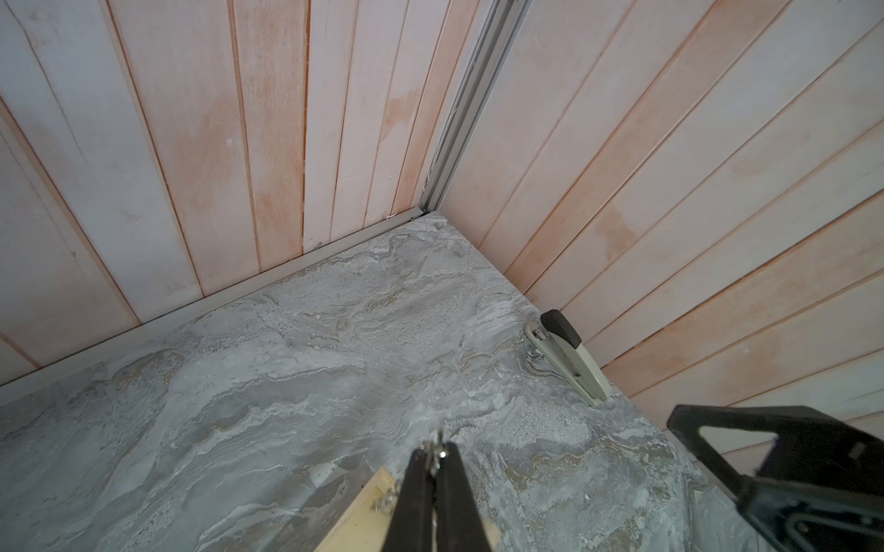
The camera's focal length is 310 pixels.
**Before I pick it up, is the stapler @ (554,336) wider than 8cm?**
Nope

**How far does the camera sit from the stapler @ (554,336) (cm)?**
Close to 48.4cm.

